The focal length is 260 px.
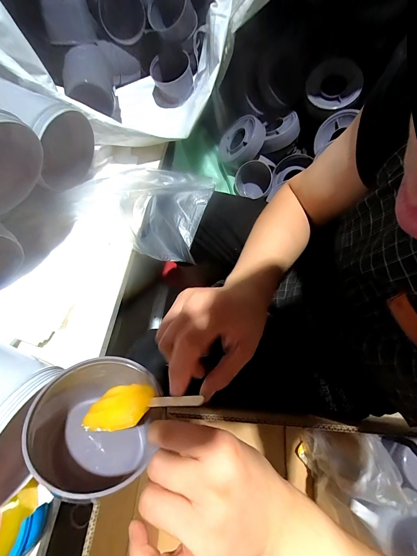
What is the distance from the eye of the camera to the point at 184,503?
17.7 centimetres

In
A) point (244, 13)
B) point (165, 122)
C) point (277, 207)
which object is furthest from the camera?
point (165, 122)

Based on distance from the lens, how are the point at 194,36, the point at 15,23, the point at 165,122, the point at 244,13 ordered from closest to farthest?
1. the point at 15,23
2. the point at 244,13
3. the point at 194,36
4. the point at 165,122

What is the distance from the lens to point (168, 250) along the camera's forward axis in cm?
57.5

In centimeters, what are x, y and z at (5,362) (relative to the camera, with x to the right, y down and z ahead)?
(-26.3, 11.0, 33.3)

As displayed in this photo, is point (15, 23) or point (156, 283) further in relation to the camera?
point (156, 283)

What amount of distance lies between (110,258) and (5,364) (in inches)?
10.63

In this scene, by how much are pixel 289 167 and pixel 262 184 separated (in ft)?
0.316

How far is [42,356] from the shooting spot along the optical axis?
0.459 m

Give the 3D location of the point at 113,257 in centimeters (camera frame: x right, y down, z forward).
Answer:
(-20.3, -4.4, 54.9)

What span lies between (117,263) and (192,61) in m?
0.670

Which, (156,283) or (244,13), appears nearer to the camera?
(244,13)

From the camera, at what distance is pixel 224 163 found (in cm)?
80.8

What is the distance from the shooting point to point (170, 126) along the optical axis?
2.722 feet

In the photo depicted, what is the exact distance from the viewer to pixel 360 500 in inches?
23.72

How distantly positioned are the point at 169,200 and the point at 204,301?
1.191 ft

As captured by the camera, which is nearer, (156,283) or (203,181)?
(203,181)

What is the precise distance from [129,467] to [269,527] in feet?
0.464

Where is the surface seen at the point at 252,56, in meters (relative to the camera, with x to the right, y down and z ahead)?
(0.120, -0.603, 0.701)

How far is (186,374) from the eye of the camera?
0.194m

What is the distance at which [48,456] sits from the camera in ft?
0.790

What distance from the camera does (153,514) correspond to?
0.175 metres

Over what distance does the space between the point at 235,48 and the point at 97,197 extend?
511 millimetres
